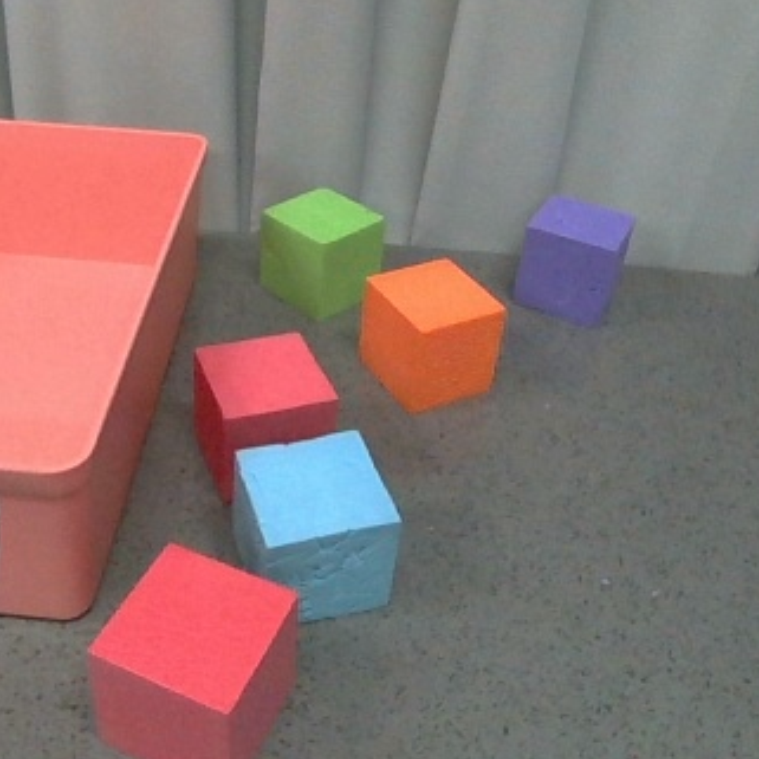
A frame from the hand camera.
[request] Working leftmost-first in the camera view, which should be grasped before the other, the red block near (190, 667) or the cracked blue block near (315, 526)?
[reply] The red block
[request] Would pushing the red block near (190, 667) to the right, as seen from the camera, move it toward the cracked blue block near (315, 526)?
[reply] Yes
